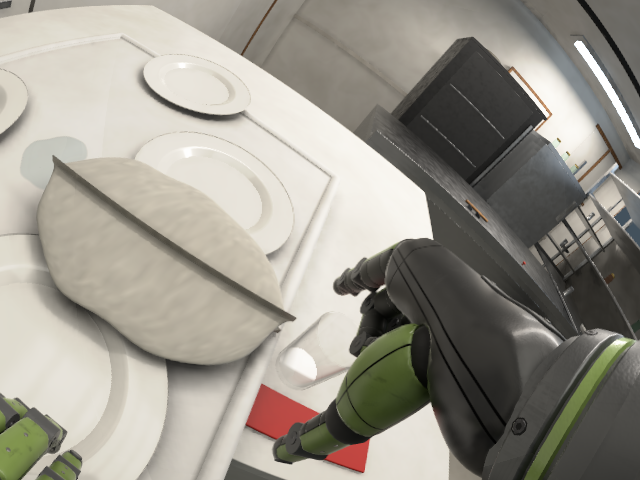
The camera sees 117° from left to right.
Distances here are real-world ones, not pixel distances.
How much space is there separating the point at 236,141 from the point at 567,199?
131.69 inches

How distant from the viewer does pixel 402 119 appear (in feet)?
8.55

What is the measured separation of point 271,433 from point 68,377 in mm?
229

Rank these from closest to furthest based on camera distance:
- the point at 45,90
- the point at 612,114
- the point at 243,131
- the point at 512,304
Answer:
the point at 512,304, the point at 45,90, the point at 243,131, the point at 612,114

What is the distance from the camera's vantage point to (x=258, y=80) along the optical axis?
101.7 centimetres

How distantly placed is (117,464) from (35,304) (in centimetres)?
17.1

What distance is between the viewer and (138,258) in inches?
11.21

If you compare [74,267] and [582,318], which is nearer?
[74,267]

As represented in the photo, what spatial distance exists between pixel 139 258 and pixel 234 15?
264.1 centimetres

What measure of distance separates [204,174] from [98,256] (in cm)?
26.3

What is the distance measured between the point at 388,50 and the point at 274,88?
2960 mm

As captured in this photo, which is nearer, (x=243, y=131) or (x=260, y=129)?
(x=243, y=131)

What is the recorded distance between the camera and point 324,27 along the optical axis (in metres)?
3.23

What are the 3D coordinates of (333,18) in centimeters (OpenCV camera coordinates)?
(16.3, -267.1, 314.1)

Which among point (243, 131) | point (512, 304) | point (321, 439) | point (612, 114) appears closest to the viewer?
point (512, 304)

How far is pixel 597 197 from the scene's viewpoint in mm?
3392

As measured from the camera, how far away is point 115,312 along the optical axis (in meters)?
0.25

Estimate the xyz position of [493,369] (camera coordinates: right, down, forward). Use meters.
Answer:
(0.042, 0.031, 0.063)

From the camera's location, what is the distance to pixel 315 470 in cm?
31.4

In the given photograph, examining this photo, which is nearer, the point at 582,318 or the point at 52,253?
the point at 52,253

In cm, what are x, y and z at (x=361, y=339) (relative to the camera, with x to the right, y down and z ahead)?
(2.2, 5.3, 16.1)

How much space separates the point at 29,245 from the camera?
232mm

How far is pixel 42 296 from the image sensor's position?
224 mm
